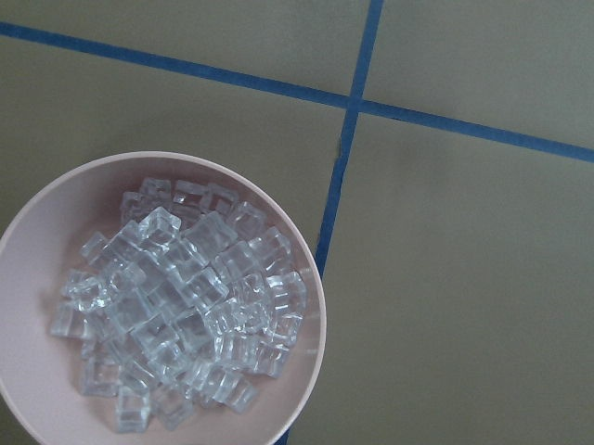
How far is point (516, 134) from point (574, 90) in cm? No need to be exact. Straight line: 6cm.
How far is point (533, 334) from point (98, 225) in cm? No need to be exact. Straight line: 35cm.
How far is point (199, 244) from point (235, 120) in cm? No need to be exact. Straight line: 11cm.
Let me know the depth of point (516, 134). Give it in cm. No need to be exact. I'd say 34cm.
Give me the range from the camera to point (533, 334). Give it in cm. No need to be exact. That's 35cm.
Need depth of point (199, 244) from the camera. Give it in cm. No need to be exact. Looks like 29cm.
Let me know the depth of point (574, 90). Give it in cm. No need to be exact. 34cm from the camera.
